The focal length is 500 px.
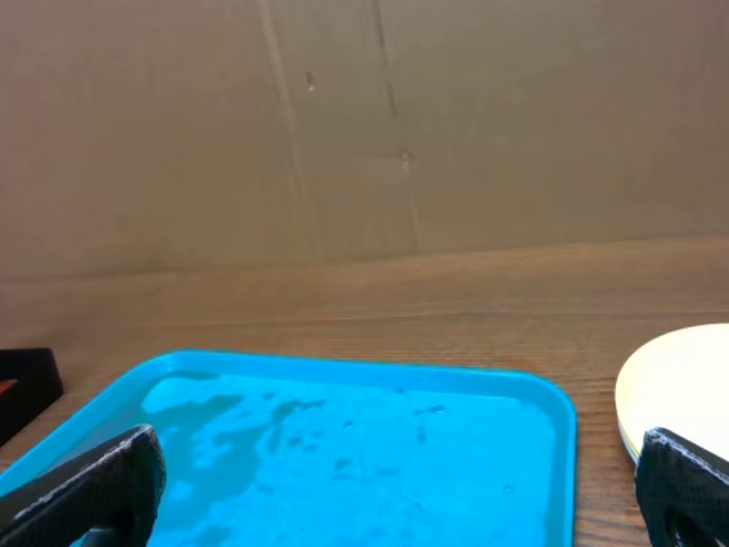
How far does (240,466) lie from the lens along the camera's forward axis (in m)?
0.363

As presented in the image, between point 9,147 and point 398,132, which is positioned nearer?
point 398,132

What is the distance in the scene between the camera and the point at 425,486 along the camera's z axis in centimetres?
31.0

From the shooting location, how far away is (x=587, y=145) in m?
0.538

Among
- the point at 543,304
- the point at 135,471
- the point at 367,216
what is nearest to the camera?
the point at 135,471

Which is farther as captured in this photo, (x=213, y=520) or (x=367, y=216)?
(x=367, y=216)

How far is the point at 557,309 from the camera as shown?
46.7cm

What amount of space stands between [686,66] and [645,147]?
0.283ft

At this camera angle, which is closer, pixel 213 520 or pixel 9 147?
pixel 213 520

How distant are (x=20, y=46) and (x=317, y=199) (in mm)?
461

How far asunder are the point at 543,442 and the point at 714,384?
0.123m

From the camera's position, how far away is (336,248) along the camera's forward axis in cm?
69.2

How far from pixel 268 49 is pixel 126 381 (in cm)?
40.6

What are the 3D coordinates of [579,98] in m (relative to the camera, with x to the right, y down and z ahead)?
(0.234, -0.190, 0.521)

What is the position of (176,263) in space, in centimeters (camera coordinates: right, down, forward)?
(-29.0, -1.6, 79.0)

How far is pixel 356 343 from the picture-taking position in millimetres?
489

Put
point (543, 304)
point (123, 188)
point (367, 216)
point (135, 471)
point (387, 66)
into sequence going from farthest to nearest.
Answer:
point (123, 188), point (367, 216), point (387, 66), point (543, 304), point (135, 471)

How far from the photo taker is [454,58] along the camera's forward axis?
1.781 feet

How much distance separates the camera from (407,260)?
2.131 ft

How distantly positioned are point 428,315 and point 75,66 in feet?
1.938

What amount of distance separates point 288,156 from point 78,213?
1.262 feet

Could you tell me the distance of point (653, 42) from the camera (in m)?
0.478

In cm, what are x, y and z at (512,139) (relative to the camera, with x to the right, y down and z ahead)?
(17.1, -15.4, 56.1)
